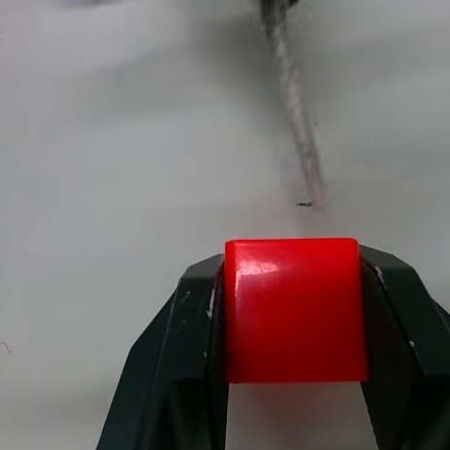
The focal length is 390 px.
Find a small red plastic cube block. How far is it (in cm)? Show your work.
Location: (293, 290)
Edge pixels: (294, 240), (297, 381)
Size in the image = √((297 − 294)² + (381 − 240)²) = 141 px
Physical size ≈ 2.9 cm
Distance = focal length × physical size / size in the image = 390 × 2.9 / 141 = 8.0 cm
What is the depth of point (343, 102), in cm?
12.7
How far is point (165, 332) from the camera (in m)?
0.065
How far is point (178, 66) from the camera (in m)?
0.138
